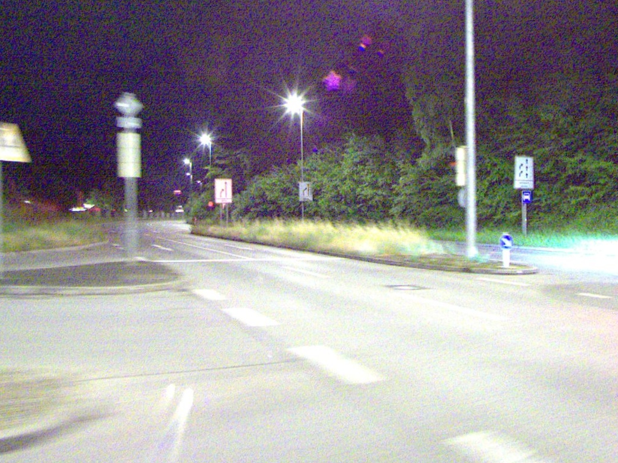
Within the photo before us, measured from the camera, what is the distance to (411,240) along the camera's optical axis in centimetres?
2196

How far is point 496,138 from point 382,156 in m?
11.2

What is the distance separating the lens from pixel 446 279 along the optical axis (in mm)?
13430

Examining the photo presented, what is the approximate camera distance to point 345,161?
153 ft

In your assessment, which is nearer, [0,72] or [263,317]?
[263,317]

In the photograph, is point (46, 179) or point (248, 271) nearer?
point (248, 271)

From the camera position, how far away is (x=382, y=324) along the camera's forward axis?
826 centimetres

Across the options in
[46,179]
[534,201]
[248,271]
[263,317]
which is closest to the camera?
[263,317]

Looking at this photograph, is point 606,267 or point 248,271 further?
point 606,267

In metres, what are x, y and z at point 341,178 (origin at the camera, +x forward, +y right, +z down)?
(46.84, 2.52, -4.04)

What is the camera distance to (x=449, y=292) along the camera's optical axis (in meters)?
11.6

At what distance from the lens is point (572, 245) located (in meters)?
26.9

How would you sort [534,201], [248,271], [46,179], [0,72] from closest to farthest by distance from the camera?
1. [0,72]
2. [248,271]
3. [534,201]
4. [46,179]

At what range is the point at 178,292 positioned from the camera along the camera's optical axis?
10858mm

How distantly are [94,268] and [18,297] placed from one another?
3050 millimetres

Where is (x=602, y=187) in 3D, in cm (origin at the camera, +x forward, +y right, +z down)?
(2955, 1424, -209)

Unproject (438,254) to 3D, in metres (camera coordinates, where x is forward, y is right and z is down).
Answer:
(18.90, 4.04, 0.69)

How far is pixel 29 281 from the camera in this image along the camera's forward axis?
10.8 meters

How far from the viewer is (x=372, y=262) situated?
17.9m

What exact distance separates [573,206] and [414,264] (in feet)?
56.1

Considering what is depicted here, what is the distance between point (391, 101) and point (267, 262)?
38.3m

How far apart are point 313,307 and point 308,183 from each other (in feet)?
135

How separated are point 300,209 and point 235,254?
30388mm
